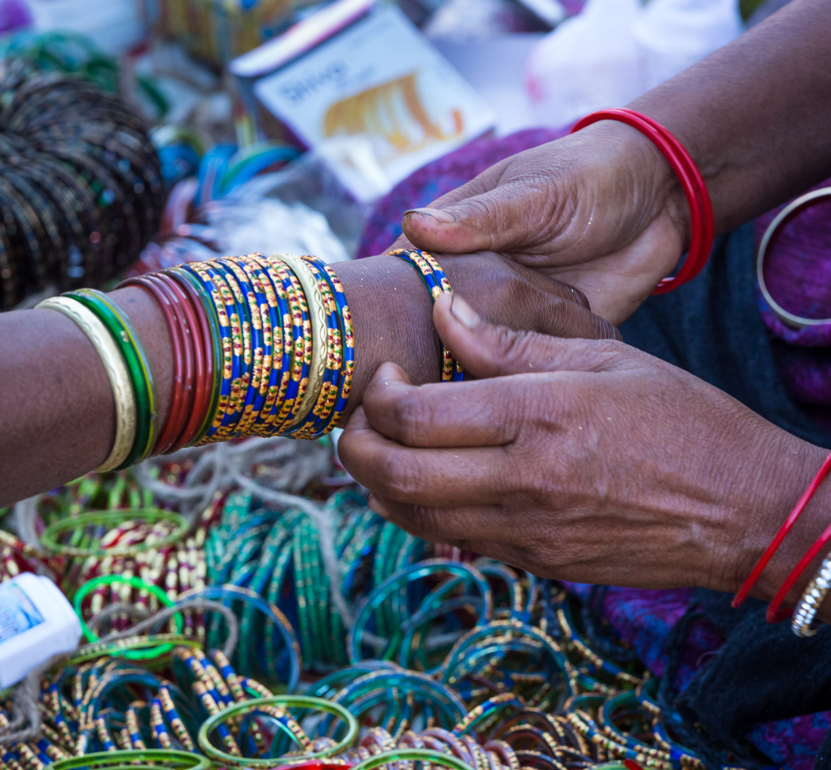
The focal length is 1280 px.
- The beaded bangle at [257, 338] length? (in centimetres) Tell me briefly.
- It measures roughly 5.7 centimetres.
- How long is the striped green and gold bangle at [133, 365] in actual size? (in centimetres) Tell me briefly.
- It's 5.3 centimetres long.
